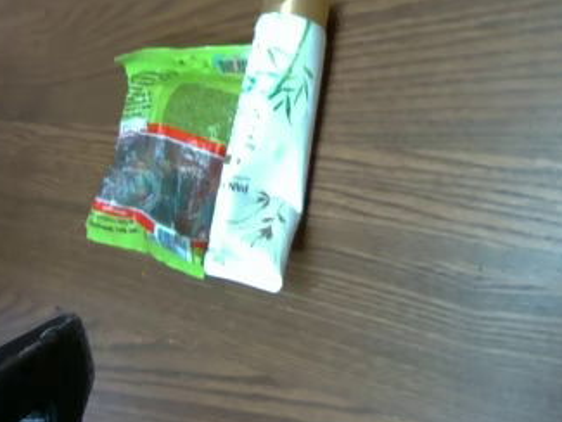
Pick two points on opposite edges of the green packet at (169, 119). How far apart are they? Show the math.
Real size ≈ 16.4 cm
Edges: (142, 251), (184, 48)
Apparent size = √((184 − 142)² + (251 − 48)²) = 207 px
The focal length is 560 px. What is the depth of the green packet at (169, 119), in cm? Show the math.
Distance from the camera = focal length × real size / apparent size = 560 × 16.4 / 207 = 44.4 cm
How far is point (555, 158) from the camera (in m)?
0.327
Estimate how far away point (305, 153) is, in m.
0.384
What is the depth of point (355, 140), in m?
0.390
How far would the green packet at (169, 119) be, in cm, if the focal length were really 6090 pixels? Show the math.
Distance from the camera = focal length × real size / apparent size = 6090 × 16.4 / 207 = 482.5 cm
